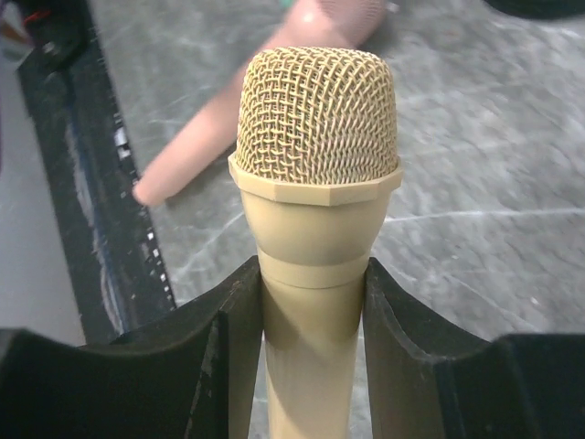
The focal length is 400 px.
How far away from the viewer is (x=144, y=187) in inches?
12.88

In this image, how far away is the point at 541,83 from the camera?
20.7cm

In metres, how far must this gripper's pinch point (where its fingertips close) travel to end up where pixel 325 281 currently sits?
0.035

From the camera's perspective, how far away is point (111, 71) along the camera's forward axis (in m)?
0.398

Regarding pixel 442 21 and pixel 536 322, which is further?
pixel 442 21

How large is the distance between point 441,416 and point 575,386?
0.083ft

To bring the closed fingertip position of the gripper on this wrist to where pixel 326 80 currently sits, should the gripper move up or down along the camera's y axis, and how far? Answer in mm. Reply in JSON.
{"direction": "up", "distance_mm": 50}

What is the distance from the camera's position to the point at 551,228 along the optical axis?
0.663 feet

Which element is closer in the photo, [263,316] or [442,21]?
[263,316]

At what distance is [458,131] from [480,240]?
66mm

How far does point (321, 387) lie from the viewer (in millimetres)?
134

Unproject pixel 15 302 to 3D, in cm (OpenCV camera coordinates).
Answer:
(-29.9, 9.0, 45.6)

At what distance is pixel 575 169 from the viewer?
0.197 metres

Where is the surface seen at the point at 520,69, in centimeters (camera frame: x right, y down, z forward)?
(13.0, -8.6, 21.3)

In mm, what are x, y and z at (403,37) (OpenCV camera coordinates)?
(72, -117, 249)

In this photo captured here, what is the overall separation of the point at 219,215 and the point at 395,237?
14.3cm

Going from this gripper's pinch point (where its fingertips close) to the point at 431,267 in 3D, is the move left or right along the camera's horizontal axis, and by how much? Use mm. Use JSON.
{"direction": "right", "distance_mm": 77}

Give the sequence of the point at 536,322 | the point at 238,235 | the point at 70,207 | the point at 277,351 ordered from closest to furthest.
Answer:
the point at 277,351, the point at 536,322, the point at 238,235, the point at 70,207

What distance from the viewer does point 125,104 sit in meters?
0.385

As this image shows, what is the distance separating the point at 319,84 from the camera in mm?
91

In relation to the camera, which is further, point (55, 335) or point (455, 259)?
point (55, 335)

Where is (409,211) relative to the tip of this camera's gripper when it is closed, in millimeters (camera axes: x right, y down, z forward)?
(66, -23, 93)

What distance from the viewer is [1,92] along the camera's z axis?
49.2 cm

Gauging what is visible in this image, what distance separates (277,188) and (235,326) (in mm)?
35

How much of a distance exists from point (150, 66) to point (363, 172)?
0.335 metres

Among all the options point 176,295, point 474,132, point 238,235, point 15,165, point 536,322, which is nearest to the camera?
point 536,322

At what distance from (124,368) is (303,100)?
6.6cm
